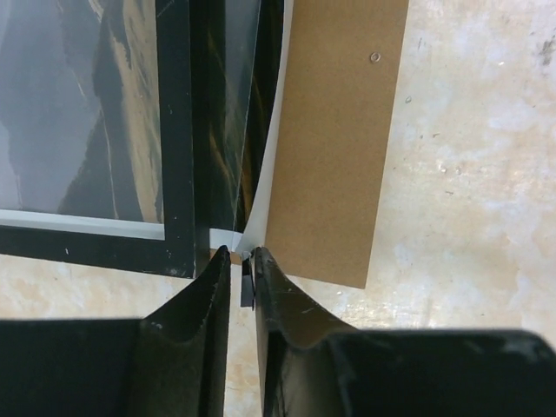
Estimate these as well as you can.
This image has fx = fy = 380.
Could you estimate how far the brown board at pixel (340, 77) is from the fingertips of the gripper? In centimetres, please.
11
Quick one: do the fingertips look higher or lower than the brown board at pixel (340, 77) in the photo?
lower
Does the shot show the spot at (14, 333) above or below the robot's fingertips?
below
